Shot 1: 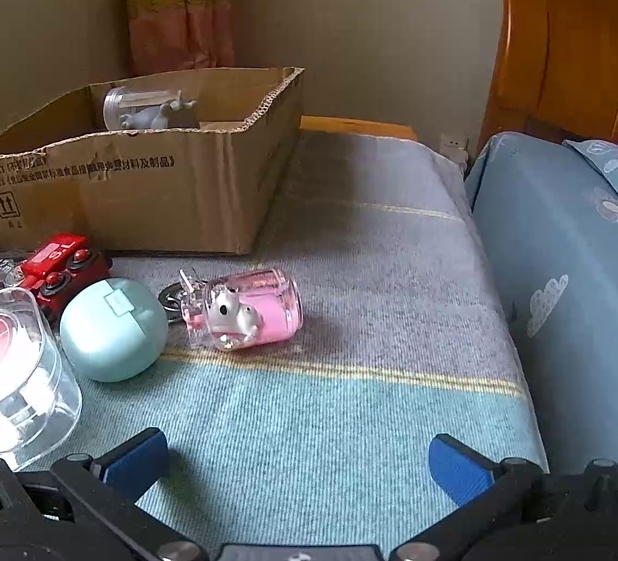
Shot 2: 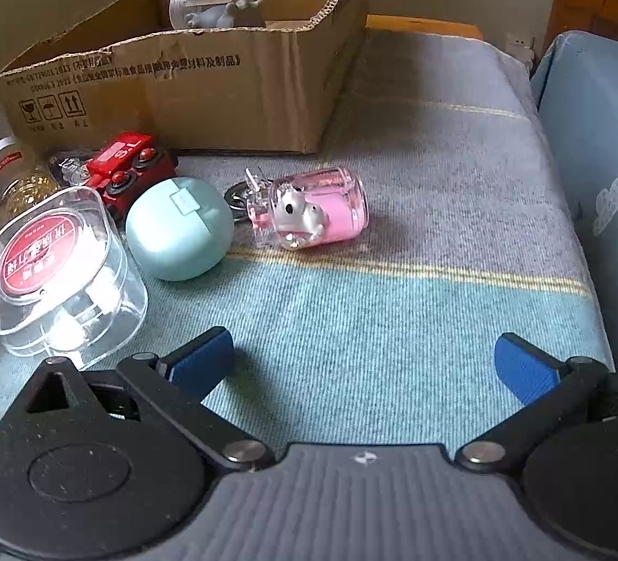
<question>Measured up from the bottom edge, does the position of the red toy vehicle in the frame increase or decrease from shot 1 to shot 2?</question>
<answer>Increase.</answer>
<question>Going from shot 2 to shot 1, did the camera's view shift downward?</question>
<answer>No.</answer>
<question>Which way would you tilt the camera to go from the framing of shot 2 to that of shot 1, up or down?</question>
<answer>Up.</answer>
